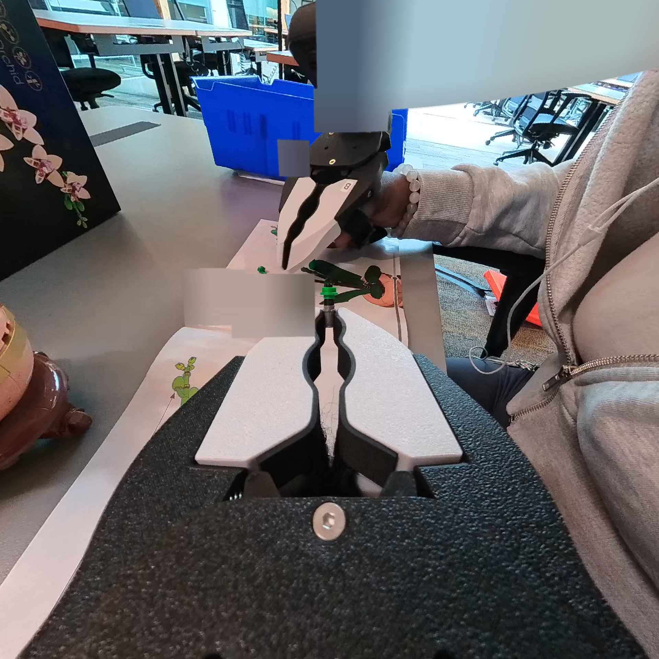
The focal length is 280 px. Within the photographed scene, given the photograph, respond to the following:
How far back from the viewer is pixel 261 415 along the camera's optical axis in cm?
7.5

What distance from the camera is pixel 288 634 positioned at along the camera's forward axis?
3.8cm

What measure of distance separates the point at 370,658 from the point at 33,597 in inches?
6.21

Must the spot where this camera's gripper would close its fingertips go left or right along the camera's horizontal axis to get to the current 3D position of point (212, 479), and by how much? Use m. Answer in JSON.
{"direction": "left", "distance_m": 0.026}

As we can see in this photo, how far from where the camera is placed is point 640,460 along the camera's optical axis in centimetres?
13.5

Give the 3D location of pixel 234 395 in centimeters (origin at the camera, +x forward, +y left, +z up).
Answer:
(8.1, 2.8, -1.9)

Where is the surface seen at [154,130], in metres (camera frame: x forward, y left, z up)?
(0.568, 0.360, 0.408)

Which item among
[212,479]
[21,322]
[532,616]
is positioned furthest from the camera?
[21,322]

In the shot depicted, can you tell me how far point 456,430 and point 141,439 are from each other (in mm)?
167

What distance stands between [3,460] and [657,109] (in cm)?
40.0

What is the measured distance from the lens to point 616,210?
0.180m

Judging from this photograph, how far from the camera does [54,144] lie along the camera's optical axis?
0.799 ft

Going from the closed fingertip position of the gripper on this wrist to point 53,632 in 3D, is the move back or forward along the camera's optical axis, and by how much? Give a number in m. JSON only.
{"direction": "back", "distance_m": 0.103}

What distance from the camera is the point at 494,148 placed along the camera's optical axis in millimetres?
3503

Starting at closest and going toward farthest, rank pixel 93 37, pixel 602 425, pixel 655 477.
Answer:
pixel 655 477
pixel 602 425
pixel 93 37

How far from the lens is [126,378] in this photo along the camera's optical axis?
18.1cm

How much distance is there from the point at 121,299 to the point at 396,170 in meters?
0.285

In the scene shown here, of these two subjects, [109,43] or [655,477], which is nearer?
[655,477]

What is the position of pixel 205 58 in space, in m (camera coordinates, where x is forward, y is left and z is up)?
(2.842, 1.276, 2.782)

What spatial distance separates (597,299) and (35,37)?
0.455m

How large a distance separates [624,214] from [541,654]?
268mm

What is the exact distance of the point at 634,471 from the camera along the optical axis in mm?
138

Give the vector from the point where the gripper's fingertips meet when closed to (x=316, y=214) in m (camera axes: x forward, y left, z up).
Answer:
(0.083, 0.011, 0.086)

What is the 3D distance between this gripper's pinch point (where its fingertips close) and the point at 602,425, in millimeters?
166

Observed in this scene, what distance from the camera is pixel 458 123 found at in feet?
13.728

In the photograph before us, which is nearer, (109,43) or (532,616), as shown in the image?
(532,616)

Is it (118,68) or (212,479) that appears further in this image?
(118,68)
